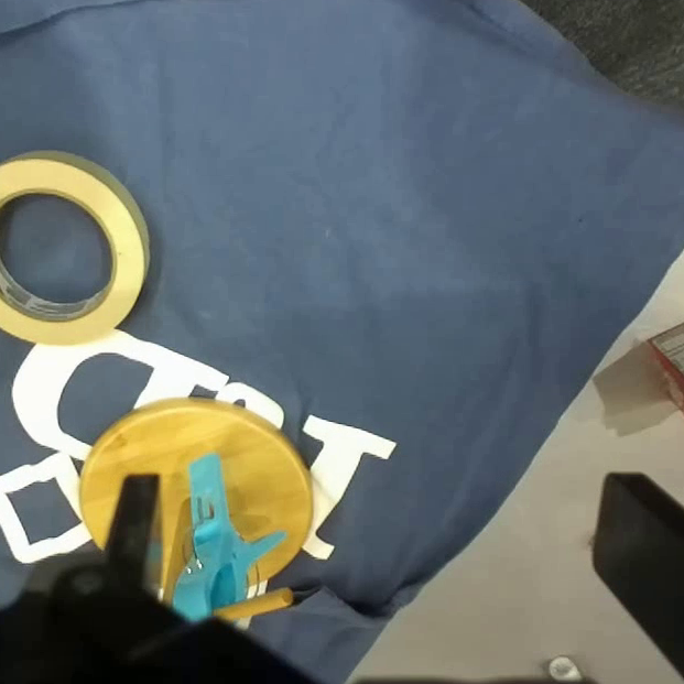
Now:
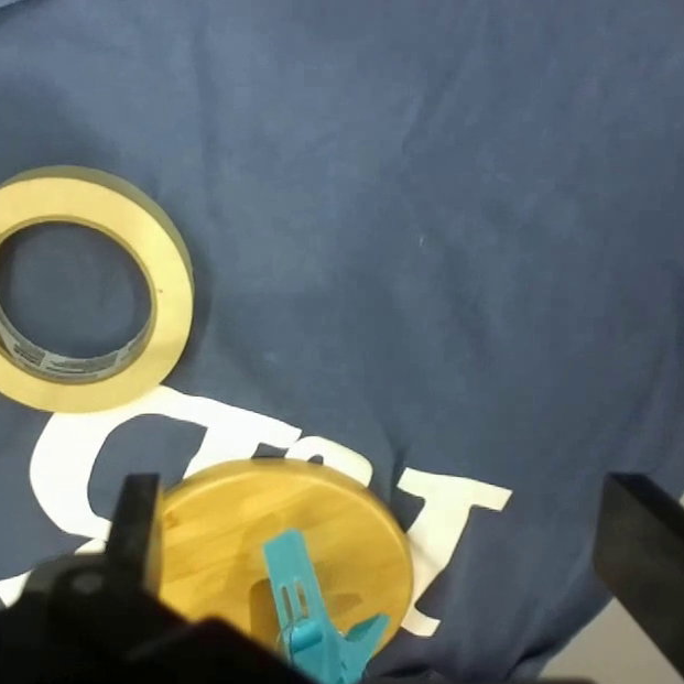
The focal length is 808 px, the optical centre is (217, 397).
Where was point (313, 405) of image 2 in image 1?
[238, 357]
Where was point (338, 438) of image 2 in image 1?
[257, 386]
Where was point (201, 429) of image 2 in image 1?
[148, 368]
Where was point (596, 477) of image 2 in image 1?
[463, 438]
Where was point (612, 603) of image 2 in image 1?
[473, 546]
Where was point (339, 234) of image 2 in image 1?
[264, 222]
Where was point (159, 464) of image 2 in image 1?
[115, 394]
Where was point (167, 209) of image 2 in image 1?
[132, 191]
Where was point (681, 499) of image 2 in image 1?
[533, 463]
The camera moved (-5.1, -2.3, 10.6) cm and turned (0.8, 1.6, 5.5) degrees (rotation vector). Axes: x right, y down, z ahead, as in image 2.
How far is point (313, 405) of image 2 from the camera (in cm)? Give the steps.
In image 1: (238, 357)
Lens distortion: small
Without the rotation = (238, 357) rotated by (-0.8, -1.6, -5.5) degrees = (212, 368)
Disparity in x = 212 − 313 = -101 px
Pixels from centre = 212 − 217 = -5 px
Depth = (focal length × move right − pixels from centre × move ahead) / disparity = (808 × (-5.1) − (-5) × 10.6) / (-101) = (-4120.8 − (-53)) / (-101) = -4067.8 / (-101) = 40.3 cm
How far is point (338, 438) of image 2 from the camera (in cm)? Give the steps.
In image 1: (257, 386)
Lens distortion: small
Without the rotation = (257, 386) rotated by (-0.8, -1.6, -5.5) degrees = (234, 395)
Disparity in x = 234 − 338 = -104 px
Pixels from centre = 234 − 217 = 17 px
Depth = (focal length × move right − pixels from centre × move ahead) / disparity = (808 × (-5.1) − 17 × 10.6) / (-104) = (-4120.8 − 180.2) / (-104) = -4301 / (-104) = 41.4 cm
